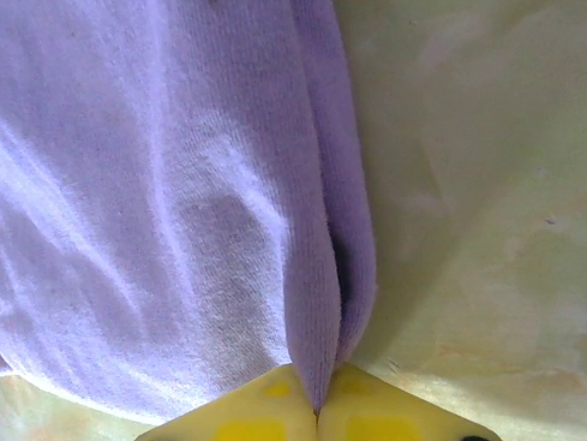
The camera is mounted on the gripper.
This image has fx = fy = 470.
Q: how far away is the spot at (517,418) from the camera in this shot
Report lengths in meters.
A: 0.088 m
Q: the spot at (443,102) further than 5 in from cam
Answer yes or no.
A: no
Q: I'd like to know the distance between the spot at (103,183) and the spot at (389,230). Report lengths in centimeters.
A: 7.7 cm
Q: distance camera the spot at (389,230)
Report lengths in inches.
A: 3.5 in
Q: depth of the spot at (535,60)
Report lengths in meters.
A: 0.067 m
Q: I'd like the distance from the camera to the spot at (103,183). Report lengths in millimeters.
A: 123 mm
